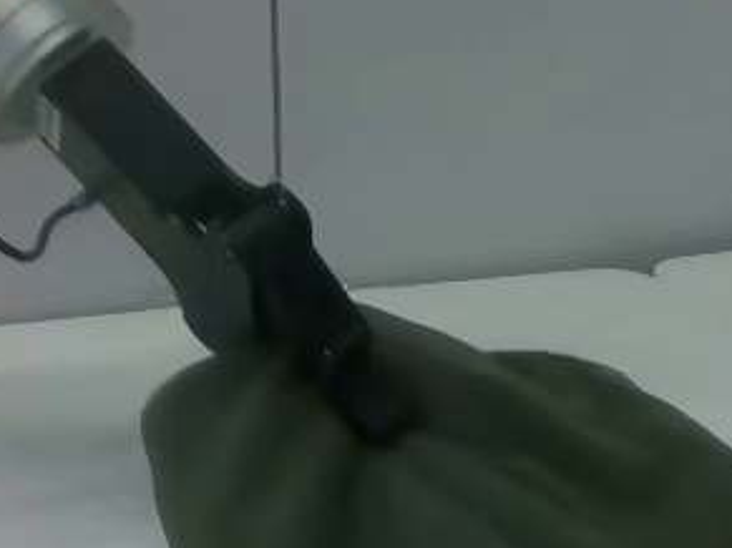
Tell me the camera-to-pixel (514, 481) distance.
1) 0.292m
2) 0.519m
2)
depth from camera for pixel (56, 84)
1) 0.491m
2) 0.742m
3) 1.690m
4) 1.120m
1)
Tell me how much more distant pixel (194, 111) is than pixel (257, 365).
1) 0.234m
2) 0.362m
1)
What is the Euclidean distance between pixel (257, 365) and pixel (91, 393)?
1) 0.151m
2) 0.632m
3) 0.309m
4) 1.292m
1)
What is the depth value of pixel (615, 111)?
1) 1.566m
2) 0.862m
2)
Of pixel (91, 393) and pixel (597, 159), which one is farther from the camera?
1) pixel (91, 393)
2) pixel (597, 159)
2)
